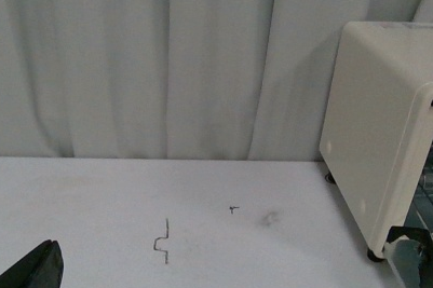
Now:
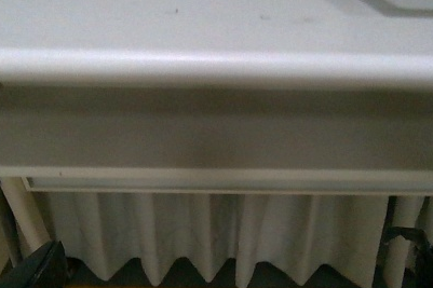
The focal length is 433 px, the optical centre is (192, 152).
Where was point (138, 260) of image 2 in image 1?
hidden
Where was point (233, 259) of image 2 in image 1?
hidden
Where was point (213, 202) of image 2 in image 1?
hidden
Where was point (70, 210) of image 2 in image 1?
hidden
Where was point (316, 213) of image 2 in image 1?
hidden
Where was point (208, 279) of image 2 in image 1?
hidden
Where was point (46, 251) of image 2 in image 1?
on the gripper
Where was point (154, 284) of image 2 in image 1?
out of view
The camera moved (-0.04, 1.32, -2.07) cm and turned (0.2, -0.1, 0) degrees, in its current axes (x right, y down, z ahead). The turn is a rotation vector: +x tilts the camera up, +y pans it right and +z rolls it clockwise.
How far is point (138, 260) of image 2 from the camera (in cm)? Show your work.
Same point in image 1: hidden, so can't triangulate
Depth by eye ≈ 94.3 cm
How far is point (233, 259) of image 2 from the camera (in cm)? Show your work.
Same point in image 1: hidden, so can't triangulate
Depth by eye ≈ 94.0 cm
